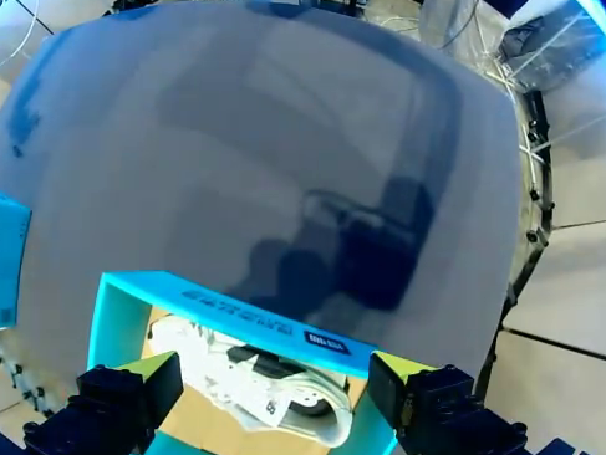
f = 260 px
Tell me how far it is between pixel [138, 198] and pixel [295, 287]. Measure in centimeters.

Approximately 29.5 cm

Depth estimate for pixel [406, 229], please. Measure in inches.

Approximately 15.4 in

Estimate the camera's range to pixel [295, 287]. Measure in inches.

Approximately 14.5 in

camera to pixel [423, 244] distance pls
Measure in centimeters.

Approximately 38.8 cm

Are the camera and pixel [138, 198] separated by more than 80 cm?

No

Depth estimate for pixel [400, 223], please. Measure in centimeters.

Approximately 39.1 cm

